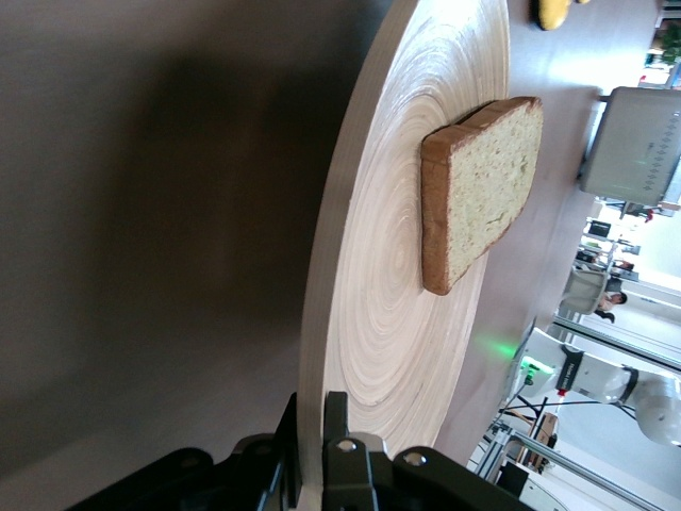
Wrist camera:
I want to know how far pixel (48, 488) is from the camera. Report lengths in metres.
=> about 0.153 metres
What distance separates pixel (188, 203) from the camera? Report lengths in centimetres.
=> about 16.3 centimetres
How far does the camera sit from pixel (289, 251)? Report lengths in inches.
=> about 8.7 inches
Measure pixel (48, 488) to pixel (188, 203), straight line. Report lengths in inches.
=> about 4.7 inches
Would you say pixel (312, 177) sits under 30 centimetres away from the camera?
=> yep
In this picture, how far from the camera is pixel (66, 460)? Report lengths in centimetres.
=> about 15.5 centimetres
